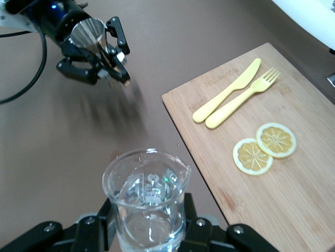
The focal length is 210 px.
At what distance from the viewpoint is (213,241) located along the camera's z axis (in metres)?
0.105

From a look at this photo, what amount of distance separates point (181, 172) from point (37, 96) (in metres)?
0.490

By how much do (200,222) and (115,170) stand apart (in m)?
0.063

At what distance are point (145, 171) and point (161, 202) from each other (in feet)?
0.074

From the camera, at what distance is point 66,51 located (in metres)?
0.293

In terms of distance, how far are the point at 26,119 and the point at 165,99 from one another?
1.082ft

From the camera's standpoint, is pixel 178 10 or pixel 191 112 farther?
pixel 178 10

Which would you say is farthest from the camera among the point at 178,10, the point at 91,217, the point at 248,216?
the point at 178,10

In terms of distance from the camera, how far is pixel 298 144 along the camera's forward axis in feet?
1.056

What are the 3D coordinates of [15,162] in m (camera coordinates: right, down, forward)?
(-0.316, 0.077, 0.431)

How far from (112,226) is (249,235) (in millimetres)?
80

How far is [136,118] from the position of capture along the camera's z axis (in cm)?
41.8

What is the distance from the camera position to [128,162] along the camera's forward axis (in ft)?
0.479

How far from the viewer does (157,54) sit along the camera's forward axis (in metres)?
0.478

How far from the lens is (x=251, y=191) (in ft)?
1.009

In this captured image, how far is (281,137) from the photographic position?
12.87 inches

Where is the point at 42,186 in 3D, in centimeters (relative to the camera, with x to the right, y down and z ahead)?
(-23.7, 11.5, 39.6)

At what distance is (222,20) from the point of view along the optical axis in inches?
19.03

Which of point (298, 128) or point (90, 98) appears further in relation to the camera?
point (90, 98)

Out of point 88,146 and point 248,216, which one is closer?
point 248,216

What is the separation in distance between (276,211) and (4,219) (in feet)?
1.521

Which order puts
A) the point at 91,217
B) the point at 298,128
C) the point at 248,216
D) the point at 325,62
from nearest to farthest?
the point at 91,217, the point at 248,216, the point at 298,128, the point at 325,62

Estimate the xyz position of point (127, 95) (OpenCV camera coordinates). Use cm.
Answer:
(-8.5, -6.3, 44.6)
